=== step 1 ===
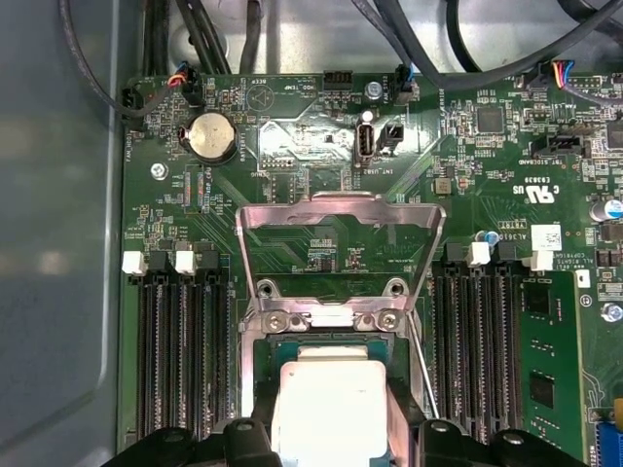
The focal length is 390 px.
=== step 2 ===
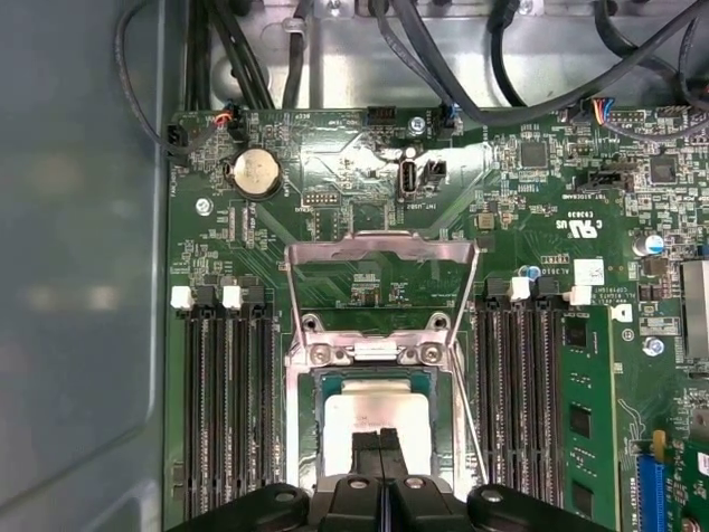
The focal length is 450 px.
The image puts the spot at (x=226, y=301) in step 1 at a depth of 6 inches.
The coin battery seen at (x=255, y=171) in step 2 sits 7 inches from the camera.
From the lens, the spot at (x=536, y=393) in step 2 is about 7 inches away.
